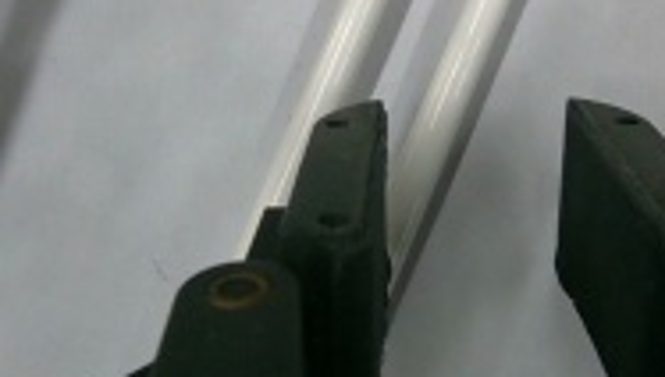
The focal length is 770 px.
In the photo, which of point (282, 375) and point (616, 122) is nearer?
point (282, 375)

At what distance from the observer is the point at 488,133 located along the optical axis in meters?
0.12

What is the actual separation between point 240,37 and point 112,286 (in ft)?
0.15

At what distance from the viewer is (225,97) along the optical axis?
12.5 centimetres

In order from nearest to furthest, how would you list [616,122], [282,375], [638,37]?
[282,375] < [616,122] < [638,37]

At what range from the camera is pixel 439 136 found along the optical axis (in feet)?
0.39

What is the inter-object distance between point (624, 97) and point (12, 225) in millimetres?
101

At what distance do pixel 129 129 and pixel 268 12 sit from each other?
30 mm

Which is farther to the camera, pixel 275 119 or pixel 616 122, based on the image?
pixel 275 119

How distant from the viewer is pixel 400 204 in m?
0.12

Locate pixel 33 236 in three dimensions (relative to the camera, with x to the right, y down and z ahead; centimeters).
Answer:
(-4.8, 0.7, 13.3)

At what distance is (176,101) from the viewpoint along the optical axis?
0.13 meters

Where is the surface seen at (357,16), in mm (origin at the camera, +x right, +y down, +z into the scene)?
(4, -27, 120)

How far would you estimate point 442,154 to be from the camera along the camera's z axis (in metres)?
0.12

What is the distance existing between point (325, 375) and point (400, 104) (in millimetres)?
56

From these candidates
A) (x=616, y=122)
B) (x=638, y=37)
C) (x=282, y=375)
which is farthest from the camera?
(x=638, y=37)

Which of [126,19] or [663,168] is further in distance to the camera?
[126,19]

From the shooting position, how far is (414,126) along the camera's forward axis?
0.12 metres

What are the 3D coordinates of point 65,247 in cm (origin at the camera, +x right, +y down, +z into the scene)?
(-4.3, 0.9, 13.2)

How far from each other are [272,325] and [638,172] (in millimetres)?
40

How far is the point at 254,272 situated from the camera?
0.07 m

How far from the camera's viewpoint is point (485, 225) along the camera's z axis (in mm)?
120

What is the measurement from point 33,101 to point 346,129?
6.4 centimetres
